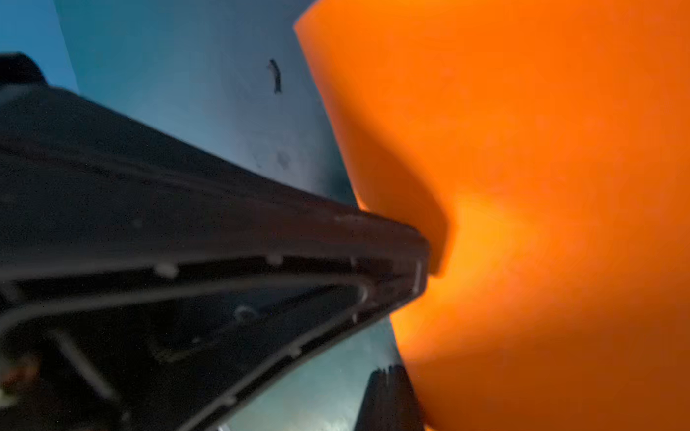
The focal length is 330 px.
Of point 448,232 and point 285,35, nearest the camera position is point 448,232.
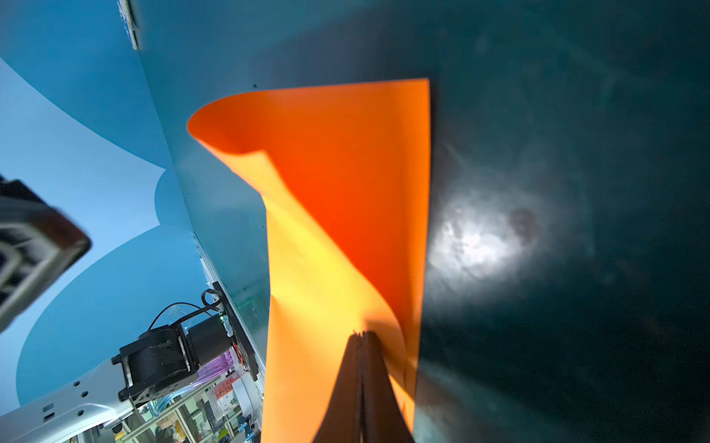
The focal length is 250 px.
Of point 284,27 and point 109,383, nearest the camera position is point 284,27.
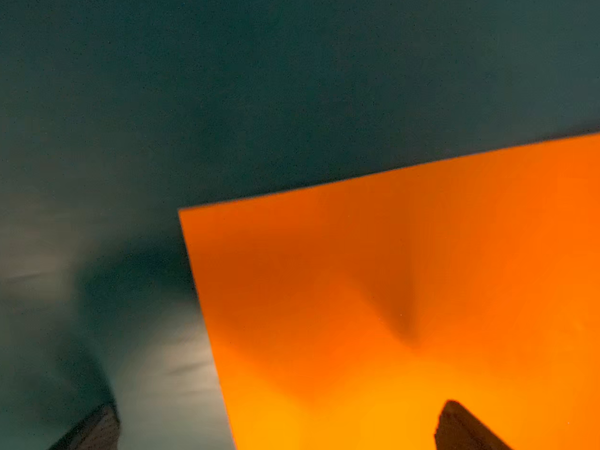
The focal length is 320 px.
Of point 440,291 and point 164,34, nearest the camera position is point 164,34.
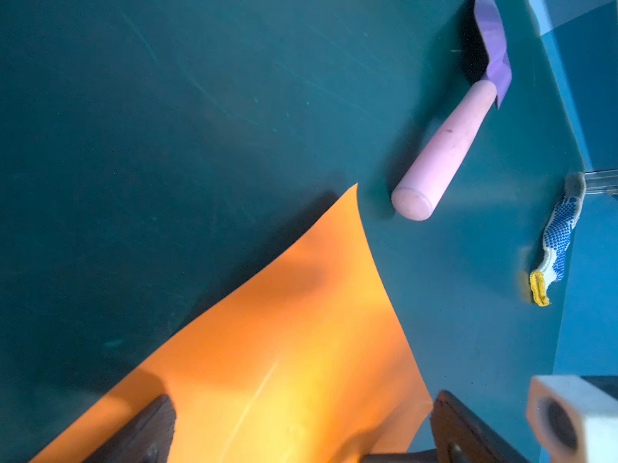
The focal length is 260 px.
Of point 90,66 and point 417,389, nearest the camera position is point 90,66.
